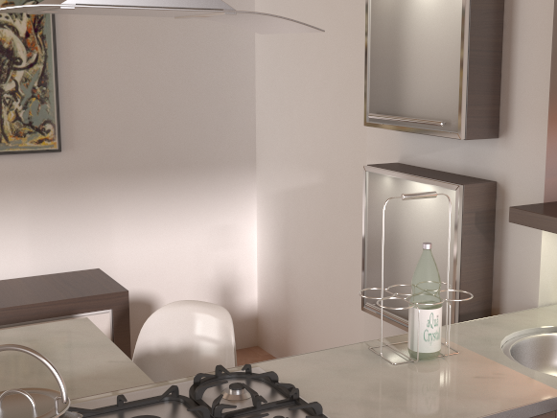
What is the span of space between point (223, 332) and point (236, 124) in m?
2.09

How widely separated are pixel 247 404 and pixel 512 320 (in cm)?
103

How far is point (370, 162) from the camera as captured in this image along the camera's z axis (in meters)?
3.60

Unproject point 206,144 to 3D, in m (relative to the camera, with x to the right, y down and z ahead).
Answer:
(-0.40, -0.36, 4.78)

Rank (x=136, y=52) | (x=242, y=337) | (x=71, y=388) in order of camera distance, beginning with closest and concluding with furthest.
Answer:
(x=71, y=388) < (x=136, y=52) < (x=242, y=337)

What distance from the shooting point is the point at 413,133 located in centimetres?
331

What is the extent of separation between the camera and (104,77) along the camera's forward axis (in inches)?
176

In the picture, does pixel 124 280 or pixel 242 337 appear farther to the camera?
pixel 242 337

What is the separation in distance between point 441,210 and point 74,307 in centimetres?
192

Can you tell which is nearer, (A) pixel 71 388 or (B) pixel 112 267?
(A) pixel 71 388

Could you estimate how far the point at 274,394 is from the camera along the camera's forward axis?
2.07 m

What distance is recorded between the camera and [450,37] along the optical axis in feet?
9.24

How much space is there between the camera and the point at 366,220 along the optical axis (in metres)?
3.37

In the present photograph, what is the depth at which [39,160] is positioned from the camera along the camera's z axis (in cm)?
438

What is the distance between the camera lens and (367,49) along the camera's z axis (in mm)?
3253

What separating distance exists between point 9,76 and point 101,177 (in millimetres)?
684

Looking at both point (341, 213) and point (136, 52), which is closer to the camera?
point (341, 213)

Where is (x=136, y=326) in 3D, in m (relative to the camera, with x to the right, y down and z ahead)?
(-0.78, 0.65, 4.76)

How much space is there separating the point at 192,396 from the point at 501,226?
1.36 metres

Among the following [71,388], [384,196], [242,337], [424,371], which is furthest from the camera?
[242,337]

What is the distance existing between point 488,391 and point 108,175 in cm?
291

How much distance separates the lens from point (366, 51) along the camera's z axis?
326 cm

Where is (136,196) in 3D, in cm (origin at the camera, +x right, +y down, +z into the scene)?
(-76, -7, 464)
